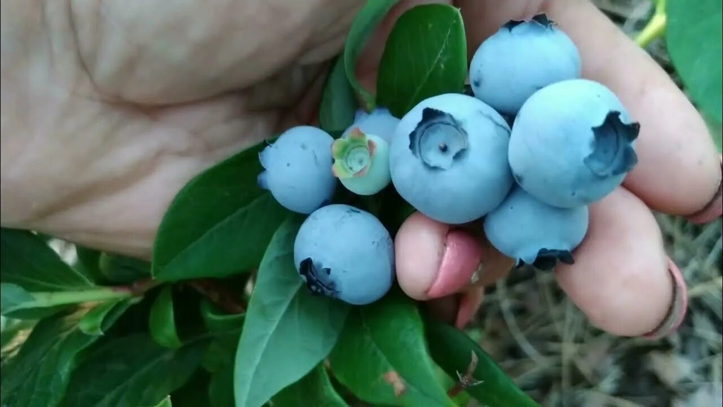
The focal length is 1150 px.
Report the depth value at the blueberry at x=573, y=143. about 14.6 centimeters
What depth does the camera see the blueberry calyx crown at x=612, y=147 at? about 14.8 centimeters
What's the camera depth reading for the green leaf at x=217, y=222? about 19.7 centimeters
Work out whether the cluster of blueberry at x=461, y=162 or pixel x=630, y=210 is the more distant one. pixel x=630, y=210
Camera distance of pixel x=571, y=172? about 14.8 centimeters
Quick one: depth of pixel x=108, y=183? about 24.1 centimeters
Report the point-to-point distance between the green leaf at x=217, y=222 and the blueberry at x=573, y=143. about 7.3 centimeters
